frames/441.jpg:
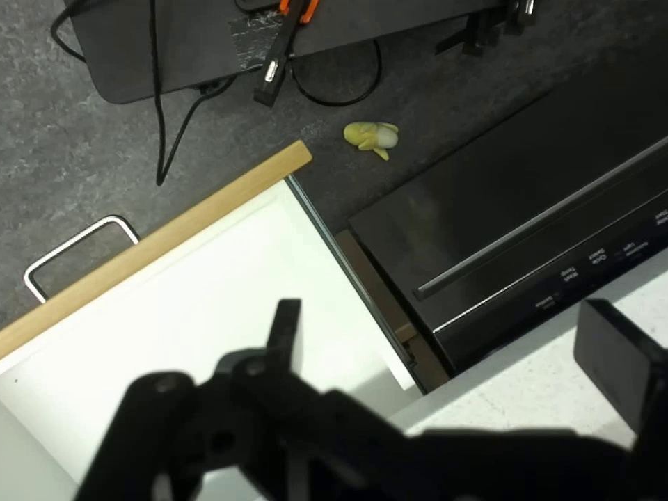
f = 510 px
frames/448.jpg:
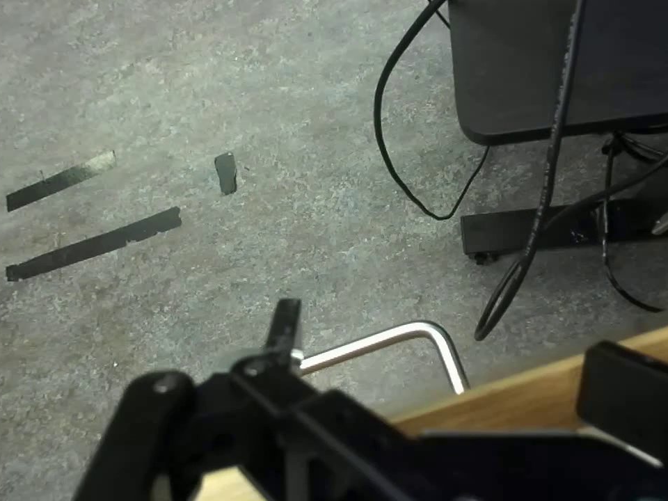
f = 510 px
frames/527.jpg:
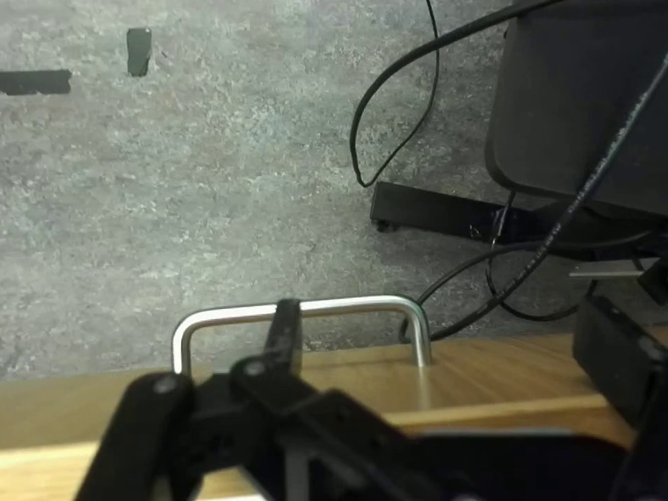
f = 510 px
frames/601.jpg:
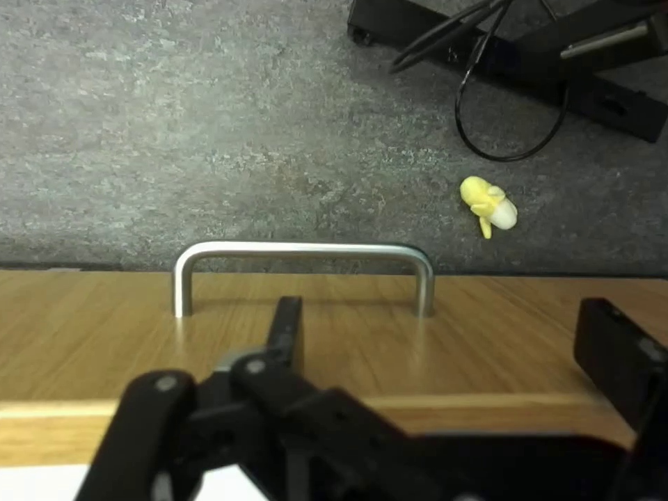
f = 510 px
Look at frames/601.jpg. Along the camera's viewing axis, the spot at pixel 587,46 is 0.390 m out.
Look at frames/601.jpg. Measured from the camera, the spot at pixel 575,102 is 0.877 m away.
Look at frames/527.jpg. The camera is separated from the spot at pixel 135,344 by 0.938 m.
